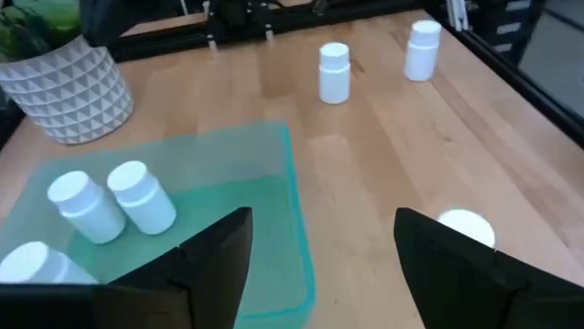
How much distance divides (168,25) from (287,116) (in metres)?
0.40

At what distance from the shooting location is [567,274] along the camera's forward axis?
258mm

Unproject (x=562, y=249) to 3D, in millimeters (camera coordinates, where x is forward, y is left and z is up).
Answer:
(272, -227, -71)

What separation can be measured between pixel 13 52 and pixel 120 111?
0.13 meters

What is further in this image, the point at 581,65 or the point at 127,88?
the point at 581,65

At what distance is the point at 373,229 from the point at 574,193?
0.640ft

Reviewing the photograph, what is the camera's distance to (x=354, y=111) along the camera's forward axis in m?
0.43

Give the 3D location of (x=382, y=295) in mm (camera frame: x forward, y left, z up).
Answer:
(260, -73, -106)

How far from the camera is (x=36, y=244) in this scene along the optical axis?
9.47 inches

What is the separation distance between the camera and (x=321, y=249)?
0.963ft

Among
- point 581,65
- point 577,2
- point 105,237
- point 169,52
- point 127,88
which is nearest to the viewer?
point 105,237

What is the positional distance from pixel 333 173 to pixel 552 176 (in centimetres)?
21.7

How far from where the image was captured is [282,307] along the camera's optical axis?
26.1 cm

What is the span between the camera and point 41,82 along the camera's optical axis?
36.5 centimetres

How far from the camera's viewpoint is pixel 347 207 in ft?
1.06

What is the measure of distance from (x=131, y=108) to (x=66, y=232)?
0.21m

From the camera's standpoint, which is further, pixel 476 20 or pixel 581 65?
pixel 581 65

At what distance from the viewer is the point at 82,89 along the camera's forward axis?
1.291ft

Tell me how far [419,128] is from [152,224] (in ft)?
1.04

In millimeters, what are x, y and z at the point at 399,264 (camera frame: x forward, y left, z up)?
(277, -92, -86)

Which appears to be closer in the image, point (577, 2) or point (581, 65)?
point (581, 65)

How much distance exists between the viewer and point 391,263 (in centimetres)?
27.8

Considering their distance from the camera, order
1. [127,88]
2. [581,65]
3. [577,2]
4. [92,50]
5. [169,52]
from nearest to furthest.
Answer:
1. [92,50]
2. [127,88]
3. [169,52]
4. [581,65]
5. [577,2]
